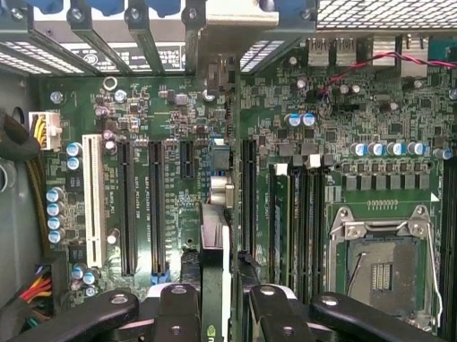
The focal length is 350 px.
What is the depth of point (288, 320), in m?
0.084
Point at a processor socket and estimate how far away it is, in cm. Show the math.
Location: (380, 270)
Edge pixels: (329, 268), (434, 267)
Apparent size = sqrt((434 - 329)**2 + (268 - 267)**2) = 105 px
True size ~ 7.6 cm
Distance from the camera = focal length * true size / apparent size = 350 * 7.6 / 105 = 25.3 cm
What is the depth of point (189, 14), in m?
0.124
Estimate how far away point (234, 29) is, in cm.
12.5
